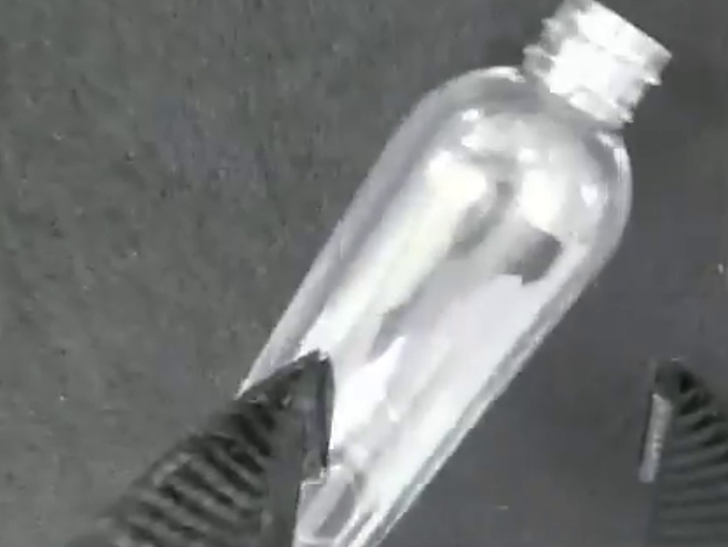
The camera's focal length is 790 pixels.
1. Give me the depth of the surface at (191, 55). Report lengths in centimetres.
15.6 centimetres
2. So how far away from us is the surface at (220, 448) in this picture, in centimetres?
10.9 centimetres
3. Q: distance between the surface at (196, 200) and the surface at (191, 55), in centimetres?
2.9 centimetres
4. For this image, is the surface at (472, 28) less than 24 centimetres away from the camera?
Yep
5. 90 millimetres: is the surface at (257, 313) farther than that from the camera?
Yep
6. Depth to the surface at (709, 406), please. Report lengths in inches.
4.4 inches
